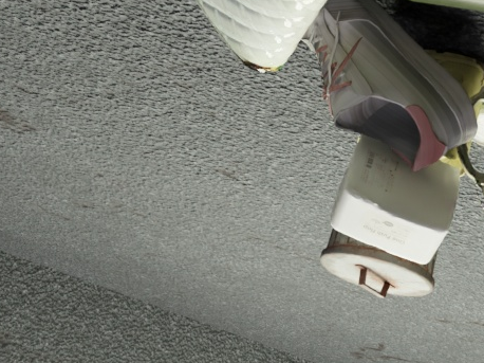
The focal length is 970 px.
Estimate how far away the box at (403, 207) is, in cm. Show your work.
Edge pixels: (340, 183), (452, 220)
True size ≈ 11.5 cm
Apparent size = √((452 − 340)² + (220 − 183)²) = 118 px
Depth = focal length × true size / apparent size = 970 × 11.5 / 118 = 94.5 cm
